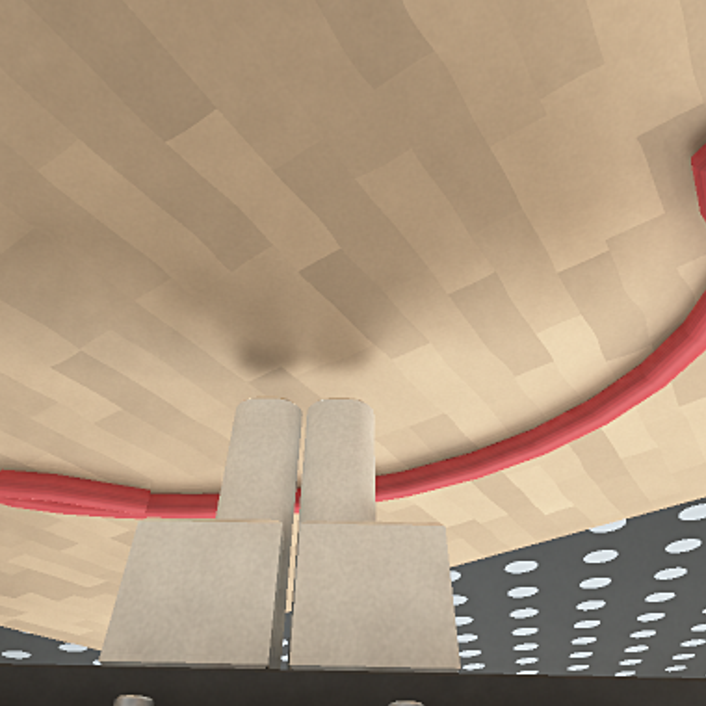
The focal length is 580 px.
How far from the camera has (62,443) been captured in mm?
144

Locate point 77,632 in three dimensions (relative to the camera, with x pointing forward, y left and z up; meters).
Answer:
(0.259, 0.118, -0.118)

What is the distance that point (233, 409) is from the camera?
137 mm

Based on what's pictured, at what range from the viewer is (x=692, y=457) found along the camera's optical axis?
0.546 feet

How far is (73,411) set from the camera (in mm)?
134

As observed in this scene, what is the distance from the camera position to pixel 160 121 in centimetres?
8.0

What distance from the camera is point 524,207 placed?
95mm

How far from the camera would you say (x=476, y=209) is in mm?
95

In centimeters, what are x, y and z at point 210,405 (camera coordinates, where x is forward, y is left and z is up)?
(13.5, 3.3, -1.2)

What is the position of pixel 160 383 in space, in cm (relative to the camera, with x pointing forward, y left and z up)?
(12.8, 4.2, -0.6)

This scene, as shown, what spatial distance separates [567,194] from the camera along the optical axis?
94 mm

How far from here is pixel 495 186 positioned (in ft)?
0.301
